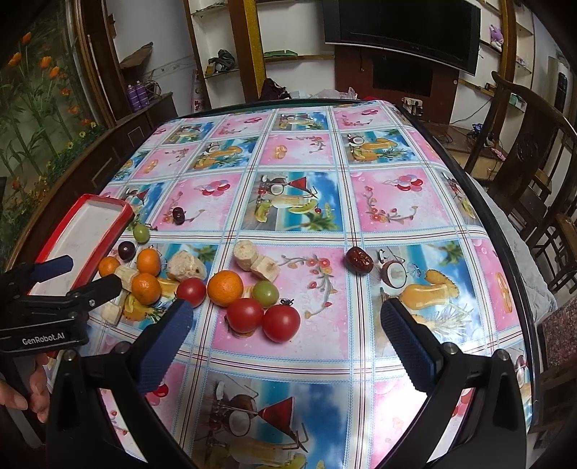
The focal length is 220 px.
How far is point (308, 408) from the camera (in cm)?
14.0
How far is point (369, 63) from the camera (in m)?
1.104
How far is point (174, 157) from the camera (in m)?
0.433
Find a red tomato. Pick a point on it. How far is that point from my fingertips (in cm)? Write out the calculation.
Where the fingertips would meet: at (287, 299), depth ≈ 12.9 cm
Red tomato: at (245, 313), depth ≈ 17.5 cm
Forward = object depth - fingertip depth = 17.5 - 12.9 = 4.6 cm
Right of the fingertips ≈ -3.5 cm
Down from the fingertips ≈ 2.6 cm
Straight-line distance = √(forward² + right² + down²) = √(4.6² + (-3.5)² + 2.6²) = 6.3 cm
